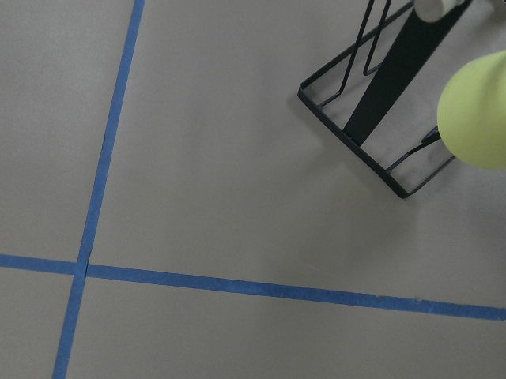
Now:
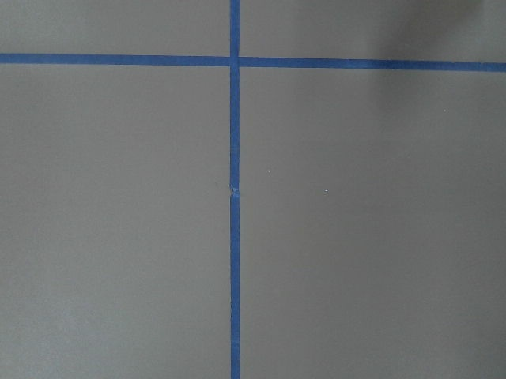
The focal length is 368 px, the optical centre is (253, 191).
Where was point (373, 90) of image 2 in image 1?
[264, 325]
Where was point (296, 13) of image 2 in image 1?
[171, 216]
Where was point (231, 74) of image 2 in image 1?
[73, 286]
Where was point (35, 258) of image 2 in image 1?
out of view
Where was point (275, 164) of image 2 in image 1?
out of view
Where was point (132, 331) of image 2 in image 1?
out of view
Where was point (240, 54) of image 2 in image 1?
[90, 261]
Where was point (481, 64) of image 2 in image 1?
[419, 302]
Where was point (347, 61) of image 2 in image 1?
[230, 282]
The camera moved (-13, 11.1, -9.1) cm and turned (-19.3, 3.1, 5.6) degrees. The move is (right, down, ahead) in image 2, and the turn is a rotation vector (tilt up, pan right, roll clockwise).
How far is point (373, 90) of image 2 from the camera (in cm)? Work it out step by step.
Match in image 1: (264, 325)
Lens distortion: small
Corrected for the turn = (264, 325) rotated by (19.3, -3.1, -5.6) degrees = (250, 195)
Shift in x = 250 − 373 = -123 px
Pixels from centre = 250 − 253 = -3 px
Depth = (focal length × move right − pixels from centre × move ahead) ÷ shift = (368 × (-13) − (-3) × (-9.1)) ÷ (-123) = (-4784 − 27.3) ÷ (-123) = -4811.3 ÷ (-123) = 39.1 cm
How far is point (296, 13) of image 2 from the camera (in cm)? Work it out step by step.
Match in image 1: (171, 216)
Lens distortion: small
Corrected for the turn = (171, 216) rotated by (19.3, -3.1, -5.6) degrees = (143, 99)
Shift in x = 143 − 296 = -153 px
Pixels from centre = 143 − 253 = -110 px
Depth = (focal length × move right − pixels from centre × move ahead) ÷ shift = (368 × (-13) − (-110) × (-9.1)) ÷ (-153) = (-4784 − 1001) ÷ (-153) = -5785 ÷ (-153) = 37.8 cm
